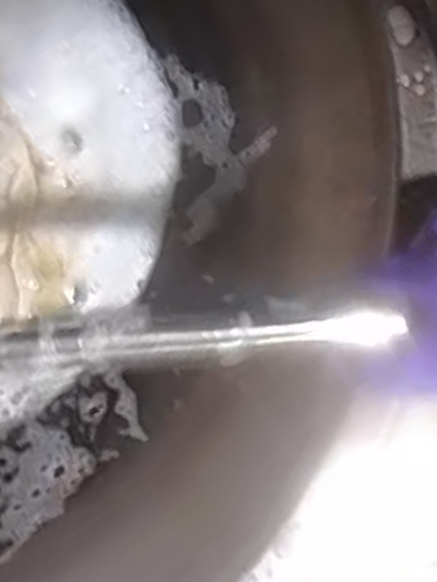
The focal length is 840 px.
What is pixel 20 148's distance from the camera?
65.8 centimetres

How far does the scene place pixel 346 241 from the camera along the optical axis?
21.78 inches

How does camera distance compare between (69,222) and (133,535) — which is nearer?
(133,535)

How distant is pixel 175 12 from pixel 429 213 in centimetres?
26.0

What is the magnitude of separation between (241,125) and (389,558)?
310 millimetres

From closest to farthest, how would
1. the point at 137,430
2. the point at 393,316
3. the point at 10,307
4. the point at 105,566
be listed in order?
the point at 393,316, the point at 105,566, the point at 137,430, the point at 10,307

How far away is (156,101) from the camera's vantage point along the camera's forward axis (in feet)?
2.184

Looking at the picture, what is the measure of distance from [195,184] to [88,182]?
0.087m

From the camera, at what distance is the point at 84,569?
0.557 m

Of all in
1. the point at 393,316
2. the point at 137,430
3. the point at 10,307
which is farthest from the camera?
the point at 10,307

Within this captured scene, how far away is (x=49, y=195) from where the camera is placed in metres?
0.672

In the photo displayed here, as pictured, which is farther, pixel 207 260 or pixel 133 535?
pixel 207 260

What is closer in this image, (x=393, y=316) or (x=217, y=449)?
(x=393, y=316)

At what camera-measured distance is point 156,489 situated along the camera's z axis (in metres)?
0.571

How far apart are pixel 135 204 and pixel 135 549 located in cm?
25.8

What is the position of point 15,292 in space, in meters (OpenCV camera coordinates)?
(-0.164, 0.001, 0.674)

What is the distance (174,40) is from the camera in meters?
0.662

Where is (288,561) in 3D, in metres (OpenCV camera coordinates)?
(0.037, 0.147, 0.492)

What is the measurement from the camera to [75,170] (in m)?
0.664

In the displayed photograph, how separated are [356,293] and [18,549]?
1.073 ft

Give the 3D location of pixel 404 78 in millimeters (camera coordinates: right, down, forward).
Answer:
(113, -130, 513)

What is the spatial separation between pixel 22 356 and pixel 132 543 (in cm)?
21.2

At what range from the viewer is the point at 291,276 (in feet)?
1.911
